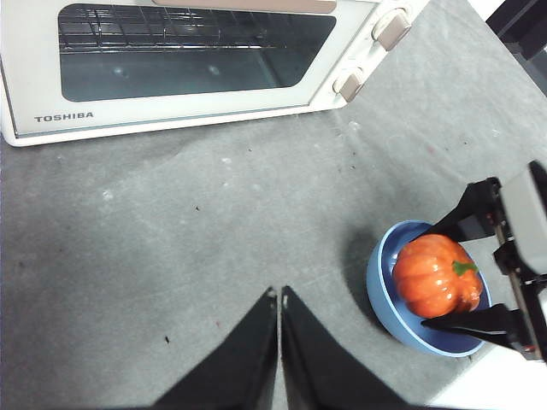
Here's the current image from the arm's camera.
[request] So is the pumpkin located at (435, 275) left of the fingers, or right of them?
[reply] right
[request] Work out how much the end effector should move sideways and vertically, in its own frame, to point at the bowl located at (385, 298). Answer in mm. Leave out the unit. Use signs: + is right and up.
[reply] [95, -132]
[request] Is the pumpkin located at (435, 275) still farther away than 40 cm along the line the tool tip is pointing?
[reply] no
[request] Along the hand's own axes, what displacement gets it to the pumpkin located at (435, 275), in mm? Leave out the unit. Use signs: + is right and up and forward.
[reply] [137, -109, 199]
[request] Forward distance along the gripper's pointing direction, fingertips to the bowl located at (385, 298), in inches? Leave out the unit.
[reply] 7.7
